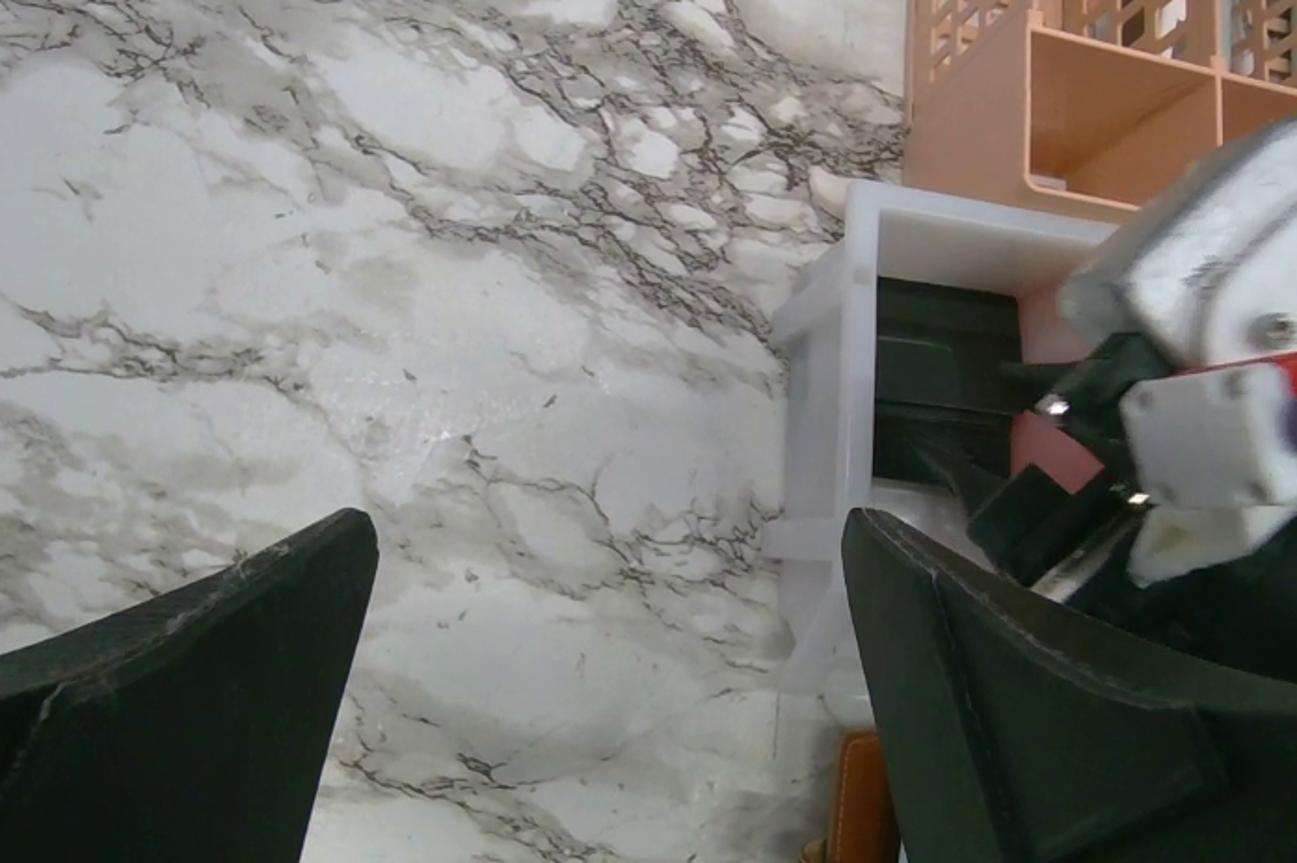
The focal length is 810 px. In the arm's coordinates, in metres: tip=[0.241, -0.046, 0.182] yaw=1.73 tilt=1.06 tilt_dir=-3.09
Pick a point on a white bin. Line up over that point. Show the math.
White bin: at (931, 238)
Spot straight below the gripper: (540, 551)
Error right in the picture ≈ 0.136 m
Error up in the picture ≈ 0.113 m
Picture right, in the arm's axes = (cos(yaw), sin(yaw)) = (cos(1.73), sin(1.73)) = (-0.159, 0.987)
Picture up, in the arm's axes = (-sin(yaw), cos(yaw)) = (-0.987, -0.159)
Move = error right · picture right + error up · picture up = 0.136 · (-0.159, 0.987) + 0.113 · (-0.987, -0.159) = (-0.133, 0.116) m
Goal = tip + move = (0.241, -0.046) + (-0.133, 0.116) = (0.108, 0.070) m
Length of the move = √((-0.133)² + 0.116²) = 0.176 m
Lined up before moving (within 0.02 m)? 0.176 ≥ 0.02, so no
